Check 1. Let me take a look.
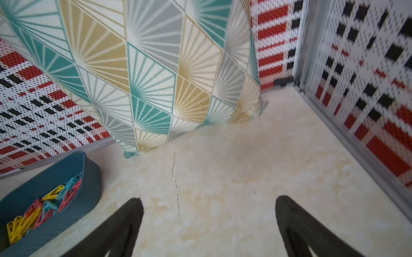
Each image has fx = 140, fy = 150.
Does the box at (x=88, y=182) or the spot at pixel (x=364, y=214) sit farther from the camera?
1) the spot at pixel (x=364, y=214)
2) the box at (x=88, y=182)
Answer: 2
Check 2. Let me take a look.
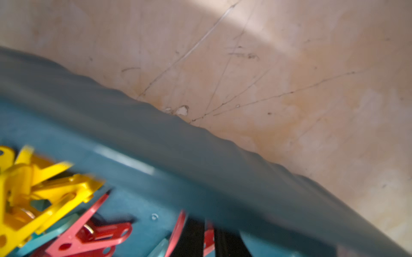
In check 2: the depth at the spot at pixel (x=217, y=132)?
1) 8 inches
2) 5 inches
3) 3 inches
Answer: 3
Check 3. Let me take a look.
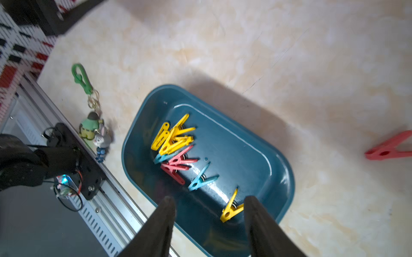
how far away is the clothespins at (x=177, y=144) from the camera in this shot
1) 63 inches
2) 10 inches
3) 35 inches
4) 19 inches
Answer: 2
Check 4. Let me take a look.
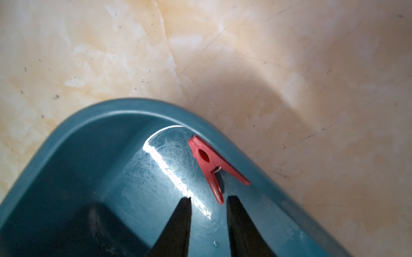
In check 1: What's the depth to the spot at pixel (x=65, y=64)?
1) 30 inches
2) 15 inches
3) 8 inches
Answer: 3
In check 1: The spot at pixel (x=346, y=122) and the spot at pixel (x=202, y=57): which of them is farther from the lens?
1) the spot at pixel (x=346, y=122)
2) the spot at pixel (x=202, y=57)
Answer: 1
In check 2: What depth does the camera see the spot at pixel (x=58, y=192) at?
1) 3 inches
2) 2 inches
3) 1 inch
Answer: 1
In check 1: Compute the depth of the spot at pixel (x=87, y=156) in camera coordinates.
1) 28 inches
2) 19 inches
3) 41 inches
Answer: 2
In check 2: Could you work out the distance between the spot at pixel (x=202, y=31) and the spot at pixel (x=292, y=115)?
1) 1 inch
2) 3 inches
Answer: 2
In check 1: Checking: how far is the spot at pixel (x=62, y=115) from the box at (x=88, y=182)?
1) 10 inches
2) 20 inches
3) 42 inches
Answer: 1
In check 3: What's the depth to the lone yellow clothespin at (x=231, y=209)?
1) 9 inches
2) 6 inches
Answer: 1
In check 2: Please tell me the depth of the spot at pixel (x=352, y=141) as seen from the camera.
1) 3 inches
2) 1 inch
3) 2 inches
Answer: 1
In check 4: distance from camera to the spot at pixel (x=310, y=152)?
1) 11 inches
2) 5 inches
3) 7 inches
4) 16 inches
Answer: 2
